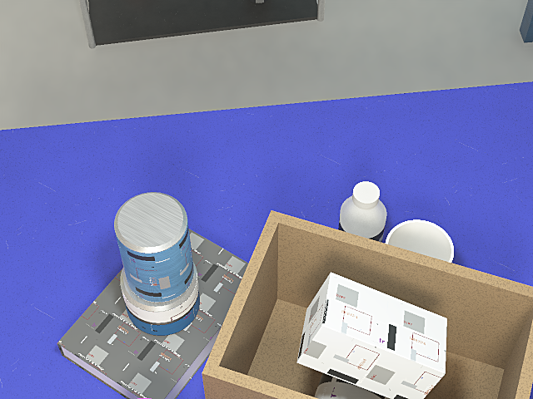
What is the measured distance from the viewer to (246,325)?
1.008 meters

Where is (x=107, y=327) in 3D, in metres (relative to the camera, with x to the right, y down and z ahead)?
(-0.182, 0.146, 1.105)

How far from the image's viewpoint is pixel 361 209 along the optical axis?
109.1 centimetres

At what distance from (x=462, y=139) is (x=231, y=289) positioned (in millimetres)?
396

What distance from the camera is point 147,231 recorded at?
96.4 cm

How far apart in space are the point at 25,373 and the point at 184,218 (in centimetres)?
29.7

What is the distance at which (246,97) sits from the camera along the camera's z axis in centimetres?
239.4

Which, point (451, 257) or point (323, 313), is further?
point (451, 257)

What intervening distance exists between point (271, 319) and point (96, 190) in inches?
11.66

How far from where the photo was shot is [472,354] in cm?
110.4

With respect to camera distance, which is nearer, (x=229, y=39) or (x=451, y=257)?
(x=451, y=257)

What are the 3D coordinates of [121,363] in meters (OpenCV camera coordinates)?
(-0.162, 0.184, 1.079)

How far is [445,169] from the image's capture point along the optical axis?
1272mm

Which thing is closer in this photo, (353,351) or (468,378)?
(353,351)

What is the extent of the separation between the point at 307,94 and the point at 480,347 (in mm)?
1390

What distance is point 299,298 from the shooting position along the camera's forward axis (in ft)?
3.735

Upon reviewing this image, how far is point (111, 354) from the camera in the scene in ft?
3.560
